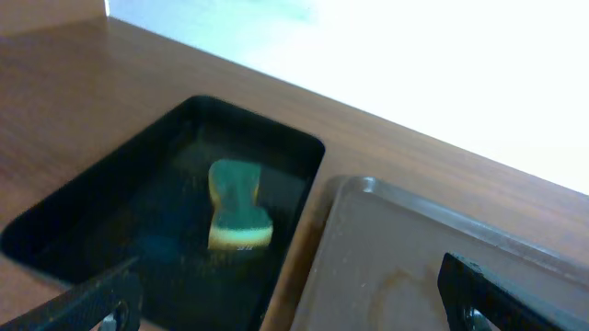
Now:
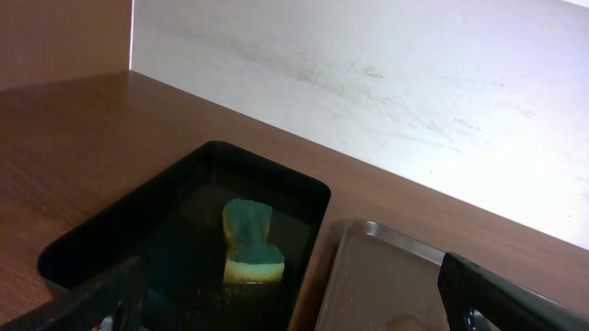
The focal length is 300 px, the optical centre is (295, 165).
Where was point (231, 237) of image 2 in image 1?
[217, 200]
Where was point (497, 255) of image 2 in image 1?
[500, 208]
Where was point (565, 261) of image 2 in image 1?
[570, 212]
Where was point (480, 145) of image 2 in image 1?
[493, 91]
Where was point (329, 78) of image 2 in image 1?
[326, 17]
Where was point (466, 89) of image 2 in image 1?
[481, 26]
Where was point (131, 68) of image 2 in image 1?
[108, 13]
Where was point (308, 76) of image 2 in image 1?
[303, 16]
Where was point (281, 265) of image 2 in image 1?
[268, 230]
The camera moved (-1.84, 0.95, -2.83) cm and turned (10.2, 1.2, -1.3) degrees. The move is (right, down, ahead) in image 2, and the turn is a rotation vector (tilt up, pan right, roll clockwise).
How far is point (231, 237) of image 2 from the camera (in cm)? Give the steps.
Same point in image 1: (217, 200)
Lens distortion: small
With the camera's turn undone = (217, 200) rotated by (-10.2, -1.2, 1.3) degrees = (206, 254)
Shift in x = 206 - 231 = -25 px
Pixels from centre = 206 - 295 = -89 px
Depth = (focal length * move right - pixels from centre * move ahead) / shift = (300 * (-1.84) - (-89) * (-2.83)) / (-25) = (-552 - 251.87) / (-25) = -803.87 / (-25) = 32.2 cm
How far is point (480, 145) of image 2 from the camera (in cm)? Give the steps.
Same point in image 1: (493, 91)
Lens distortion: small
With the camera's turn undone = (493, 91) rotated by (-10.2, -1.2, 1.3) degrees = (480, 151)
Shift in y = 151 - 145 = 6 px, too small to triangulate
Depth ~ 55.3 cm
